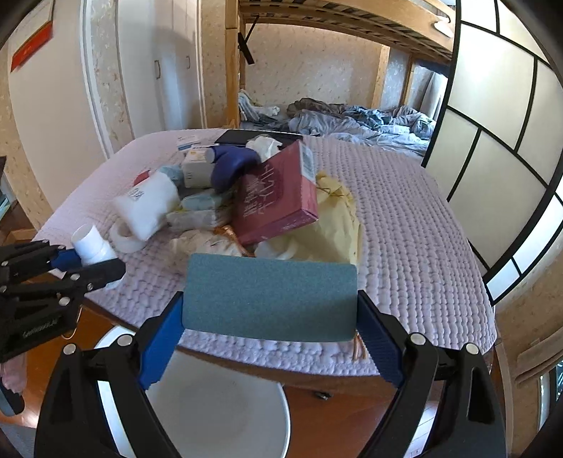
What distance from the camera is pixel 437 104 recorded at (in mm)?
1913

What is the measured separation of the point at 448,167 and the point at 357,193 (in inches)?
39.66

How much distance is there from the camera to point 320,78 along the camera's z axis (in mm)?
2148

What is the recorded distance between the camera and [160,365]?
0.219 ft

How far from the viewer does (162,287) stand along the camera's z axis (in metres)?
0.181

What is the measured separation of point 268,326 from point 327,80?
9.250 feet

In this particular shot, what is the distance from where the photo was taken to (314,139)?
0.428m

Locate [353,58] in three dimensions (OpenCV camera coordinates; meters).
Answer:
(0.879, -2.040, 1.934)

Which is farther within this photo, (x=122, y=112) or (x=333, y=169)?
(x=122, y=112)

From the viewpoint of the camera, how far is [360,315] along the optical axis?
3.89 inches

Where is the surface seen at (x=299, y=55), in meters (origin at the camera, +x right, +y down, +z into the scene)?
(0.225, -1.970, 1.924)

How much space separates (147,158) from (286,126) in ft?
4.229

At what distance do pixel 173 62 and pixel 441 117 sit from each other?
1.745 m

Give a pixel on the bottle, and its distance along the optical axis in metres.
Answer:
(90, 243), 0.116 metres

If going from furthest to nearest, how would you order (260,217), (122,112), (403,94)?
(403,94) → (122,112) → (260,217)

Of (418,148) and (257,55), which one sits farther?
(257,55)

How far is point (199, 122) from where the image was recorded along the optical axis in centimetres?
208.3

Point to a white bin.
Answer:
[218,407]

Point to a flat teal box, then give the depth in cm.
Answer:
(270, 297), 10.2 cm

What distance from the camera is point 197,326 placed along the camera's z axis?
0.313 ft
